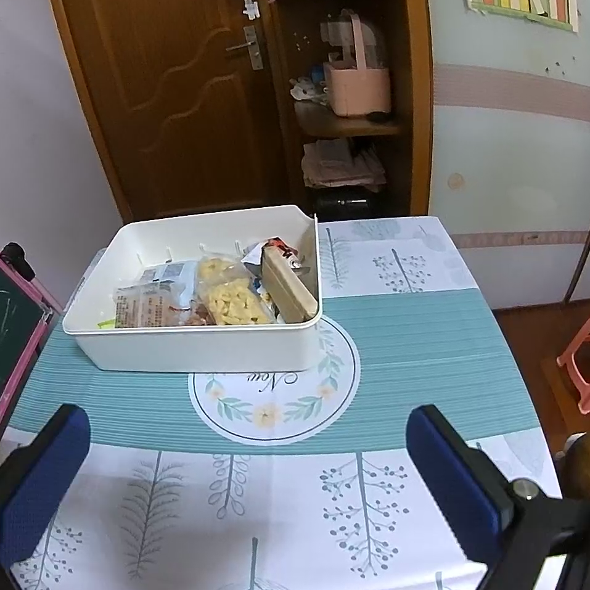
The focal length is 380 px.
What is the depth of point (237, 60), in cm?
129.5
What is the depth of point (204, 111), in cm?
145.6
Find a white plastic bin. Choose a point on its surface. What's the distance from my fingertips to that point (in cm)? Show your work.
Where the fingertips would meet: at (250, 400), depth ~ 12.9 cm
White plastic bin: at (278, 346), depth ~ 38.8 cm
Ahead = object depth - fingertip depth = 38.8 - 12.9 = 25.9 cm
Right of the fingertips ~ 3.1 cm
Down from the fingertips ~ 1.5 cm
Total distance = sqrt(ahead**2 + right**2 + down**2) = sqrt(25.9**2 + 3.1**2 + 1.5**2) = 26.1 cm
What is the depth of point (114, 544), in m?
0.295
